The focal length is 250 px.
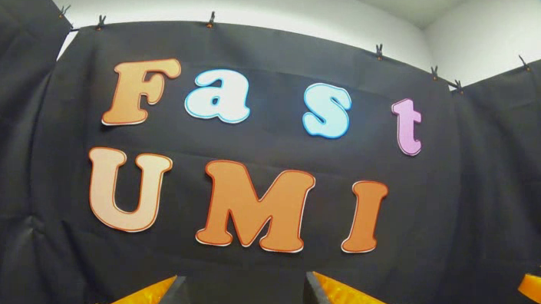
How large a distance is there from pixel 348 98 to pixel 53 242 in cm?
124.2

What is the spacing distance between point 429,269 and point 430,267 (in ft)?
0.038

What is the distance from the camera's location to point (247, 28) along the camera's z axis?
2.554 feet

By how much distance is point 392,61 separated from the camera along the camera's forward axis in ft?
2.789

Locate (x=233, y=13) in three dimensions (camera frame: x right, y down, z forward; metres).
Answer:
(-0.166, -0.830, 1.089)

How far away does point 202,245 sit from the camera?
67.2cm

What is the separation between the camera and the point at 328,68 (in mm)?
800

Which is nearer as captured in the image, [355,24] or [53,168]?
[53,168]

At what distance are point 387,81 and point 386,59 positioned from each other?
126mm

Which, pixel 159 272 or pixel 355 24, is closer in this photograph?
pixel 159 272

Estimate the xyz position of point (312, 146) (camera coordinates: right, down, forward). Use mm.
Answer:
(130, -21, 745)

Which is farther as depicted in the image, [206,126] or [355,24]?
[355,24]

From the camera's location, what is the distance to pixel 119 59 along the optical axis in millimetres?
701

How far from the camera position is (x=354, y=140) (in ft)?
2.508

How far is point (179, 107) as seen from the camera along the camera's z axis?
0.725 m

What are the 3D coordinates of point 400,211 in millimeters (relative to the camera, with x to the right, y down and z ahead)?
(460, 222, 746)

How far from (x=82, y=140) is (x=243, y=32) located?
2.339 ft

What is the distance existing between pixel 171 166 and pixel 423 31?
169.6cm

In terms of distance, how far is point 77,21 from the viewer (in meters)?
0.902

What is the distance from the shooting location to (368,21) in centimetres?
114.6

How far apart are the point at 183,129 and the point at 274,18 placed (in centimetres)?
87.7
